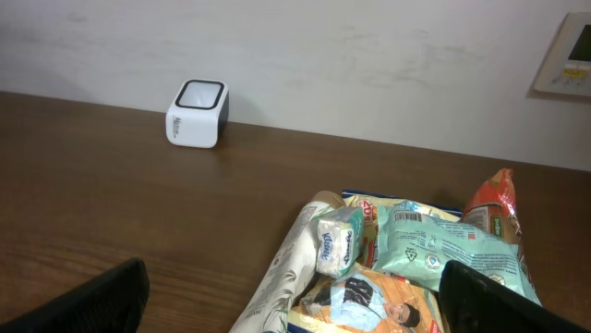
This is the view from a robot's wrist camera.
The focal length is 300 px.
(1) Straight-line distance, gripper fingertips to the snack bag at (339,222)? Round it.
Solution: It's 7 inches.
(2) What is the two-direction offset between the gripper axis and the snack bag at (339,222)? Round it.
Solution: The sideways and vertical offset from the gripper's axis to the snack bag at (339,222) is 2 inches to the right and 3 inches down.
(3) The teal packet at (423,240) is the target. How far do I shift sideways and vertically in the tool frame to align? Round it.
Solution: You'd move 4 inches to the right and 4 inches down.
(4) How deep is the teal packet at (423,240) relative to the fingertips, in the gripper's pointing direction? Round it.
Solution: Roughly 5 inches ahead of the tips.
